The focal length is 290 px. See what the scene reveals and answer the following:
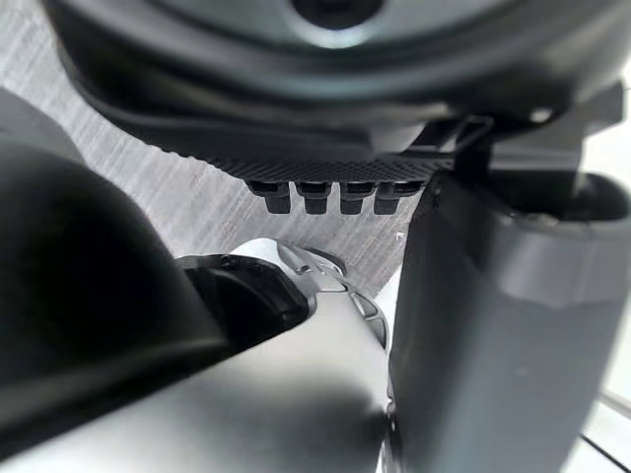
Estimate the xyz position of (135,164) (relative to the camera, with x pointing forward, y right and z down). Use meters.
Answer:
(0.621, -0.410, -0.186)

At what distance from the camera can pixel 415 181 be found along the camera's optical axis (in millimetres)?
102

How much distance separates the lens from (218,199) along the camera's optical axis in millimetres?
643

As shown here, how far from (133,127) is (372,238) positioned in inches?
23.19

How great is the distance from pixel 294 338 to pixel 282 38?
0.076 m

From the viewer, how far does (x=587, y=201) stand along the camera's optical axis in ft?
0.159

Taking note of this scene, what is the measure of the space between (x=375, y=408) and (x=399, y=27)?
105 mm

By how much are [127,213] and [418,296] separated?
0.075m

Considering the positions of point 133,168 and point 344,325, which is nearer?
point 344,325

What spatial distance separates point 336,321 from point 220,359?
8.7 centimetres

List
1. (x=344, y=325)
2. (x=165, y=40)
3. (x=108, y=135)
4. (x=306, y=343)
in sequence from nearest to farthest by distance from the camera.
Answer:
(x=165, y=40) < (x=306, y=343) < (x=344, y=325) < (x=108, y=135)

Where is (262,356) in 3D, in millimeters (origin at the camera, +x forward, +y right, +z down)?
(76, -17, 27)

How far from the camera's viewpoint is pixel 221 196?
64.3 cm

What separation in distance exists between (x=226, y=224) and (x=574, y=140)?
0.665 m

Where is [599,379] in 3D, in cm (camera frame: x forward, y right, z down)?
(4.7, 4.4, 2.1)

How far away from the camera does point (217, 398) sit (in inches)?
2.41

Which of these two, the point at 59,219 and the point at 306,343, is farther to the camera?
the point at 306,343

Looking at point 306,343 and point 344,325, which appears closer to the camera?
point 306,343

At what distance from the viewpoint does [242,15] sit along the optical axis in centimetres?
4.1

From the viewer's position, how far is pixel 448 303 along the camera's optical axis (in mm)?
54

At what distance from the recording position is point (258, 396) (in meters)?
0.069

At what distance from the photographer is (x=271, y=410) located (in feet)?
0.228

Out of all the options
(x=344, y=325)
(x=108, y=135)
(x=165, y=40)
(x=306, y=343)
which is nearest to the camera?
(x=165, y=40)
